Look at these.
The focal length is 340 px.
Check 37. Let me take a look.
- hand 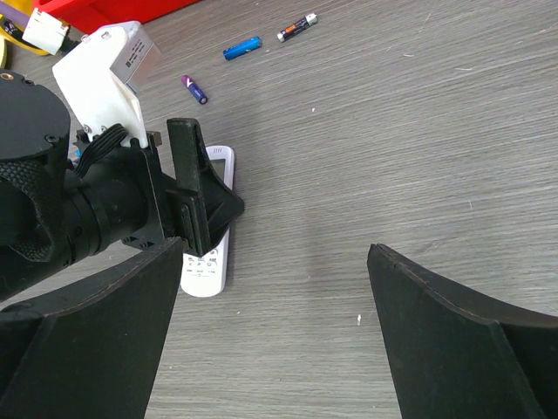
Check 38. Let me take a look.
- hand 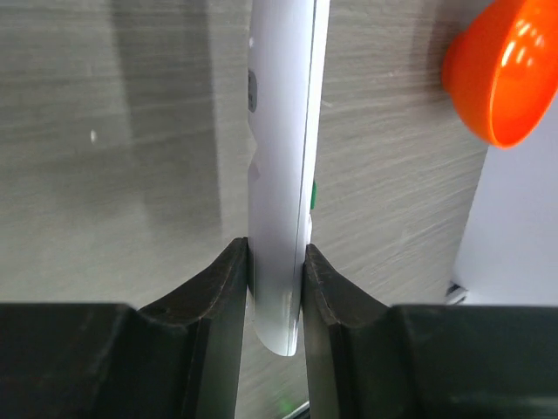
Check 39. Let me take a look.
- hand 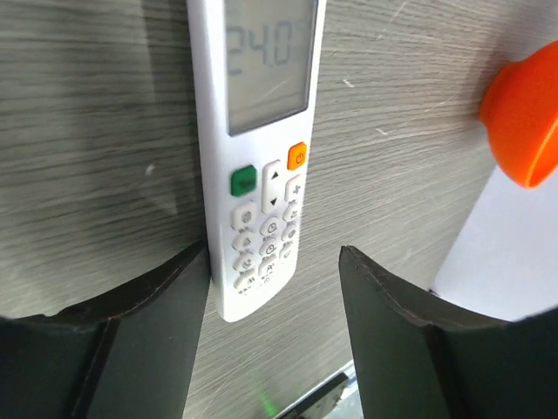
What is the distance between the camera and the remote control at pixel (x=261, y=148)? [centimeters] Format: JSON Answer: {"value_cm": 11}
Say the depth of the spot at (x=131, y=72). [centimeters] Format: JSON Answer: {"value_cm": 10}
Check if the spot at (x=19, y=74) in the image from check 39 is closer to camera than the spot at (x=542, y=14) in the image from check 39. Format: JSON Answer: {"value": true}
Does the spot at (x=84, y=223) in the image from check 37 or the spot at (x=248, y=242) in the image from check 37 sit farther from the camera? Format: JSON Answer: {"value": "spot at (x=248, y=242) in the image from check 37"}
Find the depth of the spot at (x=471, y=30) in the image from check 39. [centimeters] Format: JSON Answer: {"value_cm": 20}
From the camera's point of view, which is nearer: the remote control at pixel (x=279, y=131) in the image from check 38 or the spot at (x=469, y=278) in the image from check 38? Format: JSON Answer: {"value": "remote control at pixel (x=279, y=131) in the image from check 38"}
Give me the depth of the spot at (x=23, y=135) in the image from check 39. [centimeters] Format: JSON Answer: {"value_cm": 9}
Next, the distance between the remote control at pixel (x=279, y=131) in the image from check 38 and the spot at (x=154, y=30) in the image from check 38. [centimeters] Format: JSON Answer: {"value_cm": 9}
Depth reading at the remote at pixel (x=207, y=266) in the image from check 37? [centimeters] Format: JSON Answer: {"value_cm": 31}
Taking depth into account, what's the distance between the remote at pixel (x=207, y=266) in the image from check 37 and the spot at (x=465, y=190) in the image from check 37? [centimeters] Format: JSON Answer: {"value_cm": 23}
